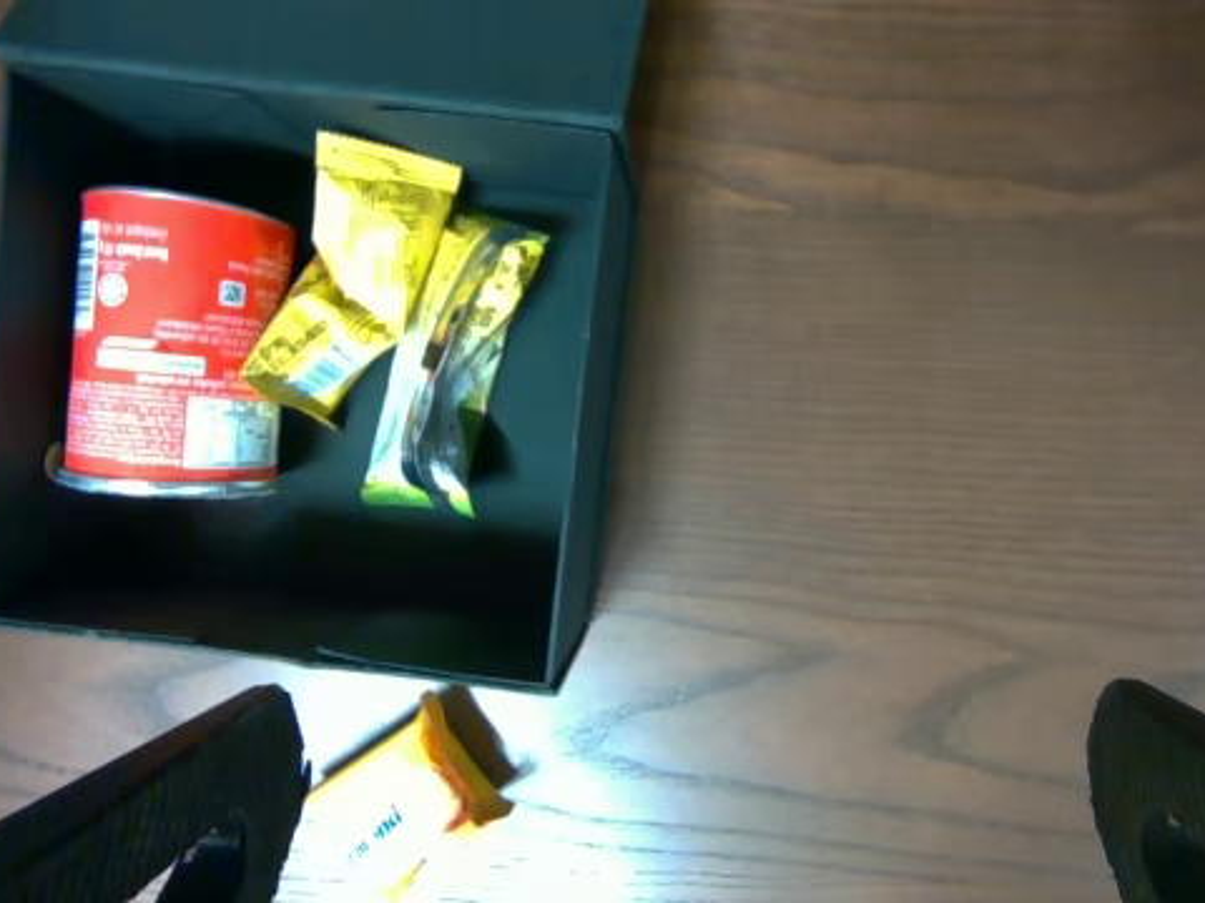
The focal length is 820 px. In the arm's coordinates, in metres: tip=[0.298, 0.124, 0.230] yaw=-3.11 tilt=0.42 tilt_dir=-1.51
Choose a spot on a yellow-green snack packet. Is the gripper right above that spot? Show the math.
Yellow-green snack packet: at (385, 189)
Spot straight below the gripper: (693, 526)
Offset right in the picture ≈ -0.110 m
Offset up in the picture ≈ 0.125 m
Picture right, in the arm's axes = (cos(yaw), sin(yaw)) = (cos(-3.11), sin(-3.11)) = (-1.000, -0.032)
Picture up, in the arm's axes = (-sin(yaw), cos(yaw)) = (0.032, -1.000)
Move = offset right × picture right + offset up × picture up = -0.110 × (-1.000, -0.032) + 0.125 × (0.032, -1.000) = (0.114, -0.121) m
New position = tip + move = (0.298, 0.124) + (0.114, -0.121) = (0.412, 0.003) m
Distance to move = √(0.114² + (-0.121)²) = 0.166 m
Lined up (within 0.02 m)? 0.166 ≥ 0.02, so no
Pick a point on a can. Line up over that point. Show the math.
Can: at (184, 259)
Spot straight below the gripper: (693, 526)
Offset right in the picture ≈ -0.168 m
Offset up in the picture ≈ 0.094 m
Picture right, in the arm's axes = (cos(yaw), sin(yaw)) = (cos(-3.11), sin(-3.11)) = (-1.000, -0.032)
Picture up, in the arm's axes = (-sin(yaw), cos(yaw)) = (0.032, -1.000)
Move = offset right × picture right + offset up × picture up = -0.168 × (-1.000, -0.032) + 0.094 × (0.032, -1.000) = (0.171, -0.089) m
New position = tip + move = (0.298, 0.124) + (0.171, -0.089) = (0.469, 0.035) m
Distance to move = √(0.171² + (-0.089)²) = 0.193 m
Lined up before moving (within 0.02 m)? 0.193 ≥ 0.02, so no
